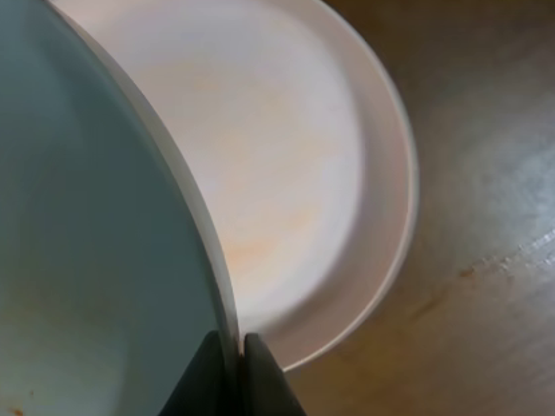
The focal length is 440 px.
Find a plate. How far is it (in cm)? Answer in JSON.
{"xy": [256, 71], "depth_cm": 18.3}
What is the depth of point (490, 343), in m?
0.22
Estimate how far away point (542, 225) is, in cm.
19.8
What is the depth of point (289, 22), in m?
0.17
